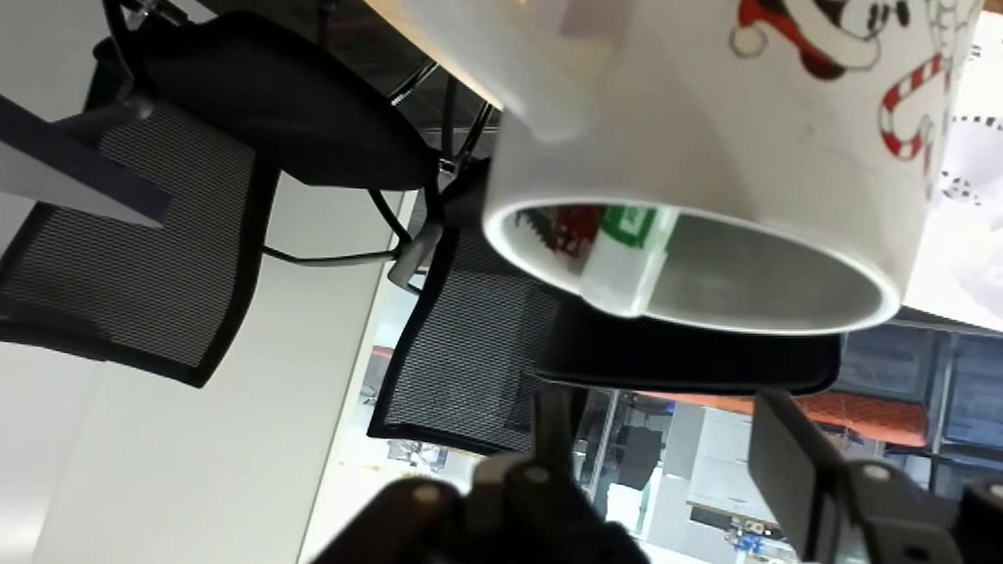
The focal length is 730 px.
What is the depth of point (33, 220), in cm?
122.7
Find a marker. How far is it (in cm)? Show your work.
Location: (635, 228)
Edges: (594, 243), (662, 268)
Size in the image = sqrt((662 - 594)^2 + (268 - 243)^2) = 72 px
Actual size ≈ 2.0 cm
Distance from the camera = focal length * actual size / size in the image = 730 * 2.0 / 72 = 20.3 cm
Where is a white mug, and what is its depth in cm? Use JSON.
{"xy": [741, 109], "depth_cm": 12.1}
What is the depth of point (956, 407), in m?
3.882
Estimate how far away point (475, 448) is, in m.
1.746
